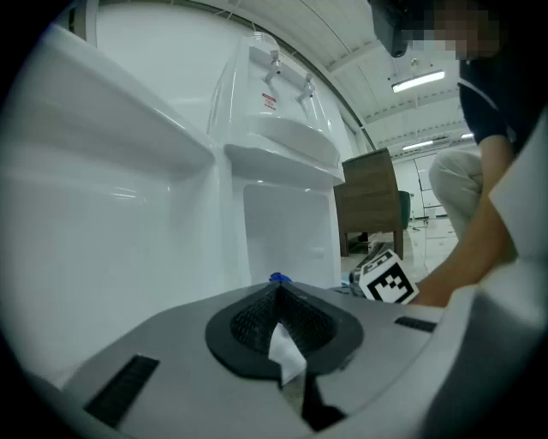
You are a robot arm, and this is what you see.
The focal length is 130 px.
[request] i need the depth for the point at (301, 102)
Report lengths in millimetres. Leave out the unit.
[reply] 291
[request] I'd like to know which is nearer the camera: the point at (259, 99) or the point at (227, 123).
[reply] point at (227, 123)
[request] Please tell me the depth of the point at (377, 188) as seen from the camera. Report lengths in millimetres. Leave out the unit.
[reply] 745
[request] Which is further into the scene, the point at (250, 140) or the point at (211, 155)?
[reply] point at (250, 140)
